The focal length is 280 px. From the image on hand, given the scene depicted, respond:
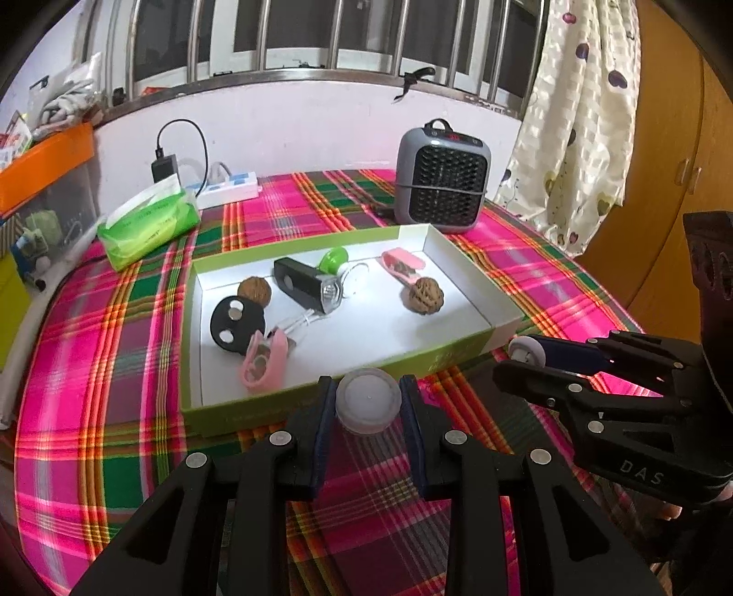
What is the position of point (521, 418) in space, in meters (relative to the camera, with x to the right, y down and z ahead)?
(0.111, 0.076, 0.171)

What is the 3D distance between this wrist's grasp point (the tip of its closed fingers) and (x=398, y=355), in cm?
7.6

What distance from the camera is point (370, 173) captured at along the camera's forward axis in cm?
53.0

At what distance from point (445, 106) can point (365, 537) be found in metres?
0.728

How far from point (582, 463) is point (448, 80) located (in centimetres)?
72.3

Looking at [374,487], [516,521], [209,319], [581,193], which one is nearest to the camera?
[516,521]

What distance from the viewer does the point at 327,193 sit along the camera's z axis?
42.4 cm

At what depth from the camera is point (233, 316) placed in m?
0.178

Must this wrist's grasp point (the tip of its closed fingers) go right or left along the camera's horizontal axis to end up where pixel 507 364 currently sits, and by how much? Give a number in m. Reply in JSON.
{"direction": "right", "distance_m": 0.073}

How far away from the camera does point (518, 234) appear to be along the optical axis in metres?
0.396

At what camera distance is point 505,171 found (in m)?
0.678

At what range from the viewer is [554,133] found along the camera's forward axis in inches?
20.13

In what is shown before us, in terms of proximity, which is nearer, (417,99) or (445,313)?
(445,313)

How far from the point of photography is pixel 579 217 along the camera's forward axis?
0.635 meters

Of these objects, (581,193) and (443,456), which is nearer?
(443,456)

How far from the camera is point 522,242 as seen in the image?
1.237ft

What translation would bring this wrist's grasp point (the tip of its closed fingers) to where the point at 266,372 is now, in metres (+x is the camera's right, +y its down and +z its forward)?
(-0.057, 0.000, 0.022)

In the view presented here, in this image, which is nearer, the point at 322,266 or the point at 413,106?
the point at 322,266

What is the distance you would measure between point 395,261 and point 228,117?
1.478 ft

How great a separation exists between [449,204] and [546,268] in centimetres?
16.4

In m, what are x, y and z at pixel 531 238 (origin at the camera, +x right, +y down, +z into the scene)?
(0.271, -0.120, 0.396)

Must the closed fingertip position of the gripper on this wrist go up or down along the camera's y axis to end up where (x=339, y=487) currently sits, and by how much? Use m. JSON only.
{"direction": "down", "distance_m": 0.061}

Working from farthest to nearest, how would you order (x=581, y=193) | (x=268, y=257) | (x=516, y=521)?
(x=581, y=193) > (x=268, y=257) > (x=516, y=521)

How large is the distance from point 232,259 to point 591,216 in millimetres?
905

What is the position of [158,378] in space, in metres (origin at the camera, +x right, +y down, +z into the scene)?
(-0.152, 0.049, 0.162)

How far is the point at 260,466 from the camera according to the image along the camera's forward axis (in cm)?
6.4

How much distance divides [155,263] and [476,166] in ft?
1.281
